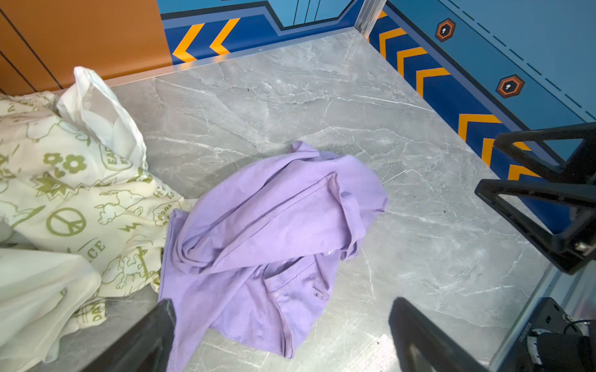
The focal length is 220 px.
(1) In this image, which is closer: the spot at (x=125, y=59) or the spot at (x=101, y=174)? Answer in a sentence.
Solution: That would be the spot at (x=101, y=174).
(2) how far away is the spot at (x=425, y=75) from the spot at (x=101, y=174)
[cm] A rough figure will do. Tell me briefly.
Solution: roughly 77 centimetres
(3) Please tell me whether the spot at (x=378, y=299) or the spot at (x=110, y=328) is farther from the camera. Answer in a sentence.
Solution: The spot at (x=378, y=299) sits farther back.
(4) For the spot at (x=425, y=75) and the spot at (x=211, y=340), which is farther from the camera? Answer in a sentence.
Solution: The farther one is the spot at (x=425, y=75).
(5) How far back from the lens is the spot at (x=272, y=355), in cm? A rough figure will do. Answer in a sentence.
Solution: That's 29 centimetres.
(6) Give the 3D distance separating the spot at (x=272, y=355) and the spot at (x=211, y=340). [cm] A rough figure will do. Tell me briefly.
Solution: Straight line: 8 centimetres.
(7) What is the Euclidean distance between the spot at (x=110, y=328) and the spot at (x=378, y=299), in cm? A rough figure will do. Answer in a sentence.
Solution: They're about 37 centimetres apart.
